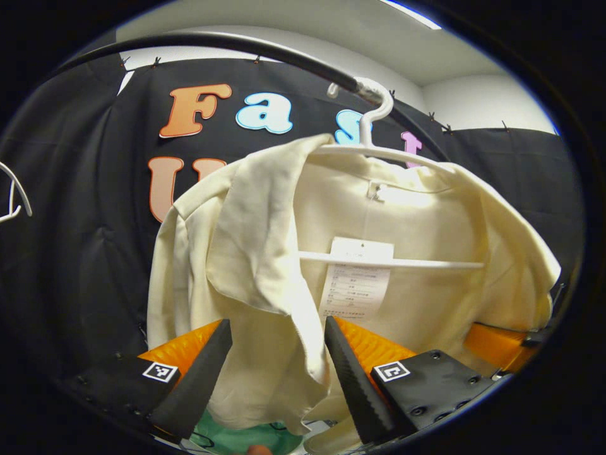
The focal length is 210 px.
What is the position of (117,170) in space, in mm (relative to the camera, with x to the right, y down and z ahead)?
(-818, -299, 579)

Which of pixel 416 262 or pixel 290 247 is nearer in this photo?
pixel 290 247

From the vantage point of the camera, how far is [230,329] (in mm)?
127

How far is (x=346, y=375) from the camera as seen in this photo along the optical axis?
0.075m

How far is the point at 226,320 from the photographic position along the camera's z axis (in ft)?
0.417

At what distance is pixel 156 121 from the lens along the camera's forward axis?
0.591 meters

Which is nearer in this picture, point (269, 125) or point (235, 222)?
point (235, 222)

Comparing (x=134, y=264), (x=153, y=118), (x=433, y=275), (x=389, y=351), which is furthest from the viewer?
(x=134, y=264)

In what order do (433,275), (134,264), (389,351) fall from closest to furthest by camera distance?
(389,351)
(433,275)
(134,264)

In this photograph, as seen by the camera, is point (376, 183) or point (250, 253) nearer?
point (250, 253)

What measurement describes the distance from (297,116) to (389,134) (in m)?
0.519

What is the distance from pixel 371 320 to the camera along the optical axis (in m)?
0.164

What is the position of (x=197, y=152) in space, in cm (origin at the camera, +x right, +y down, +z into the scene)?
(-41.1, -34.5, 67.7)

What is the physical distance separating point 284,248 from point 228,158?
2.404 ft

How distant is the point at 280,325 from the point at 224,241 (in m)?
0.098

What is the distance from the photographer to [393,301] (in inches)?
6.35

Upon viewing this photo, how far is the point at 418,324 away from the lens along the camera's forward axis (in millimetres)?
154

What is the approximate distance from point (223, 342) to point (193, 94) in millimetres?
1027

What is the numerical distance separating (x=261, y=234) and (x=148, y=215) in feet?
2.819

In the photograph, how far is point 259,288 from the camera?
0.120m

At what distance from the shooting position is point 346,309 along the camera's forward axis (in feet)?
0.531

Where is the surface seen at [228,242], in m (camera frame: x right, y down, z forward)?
(-0.052, 0.012, 0.135)

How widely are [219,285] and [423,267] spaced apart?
0.169 m
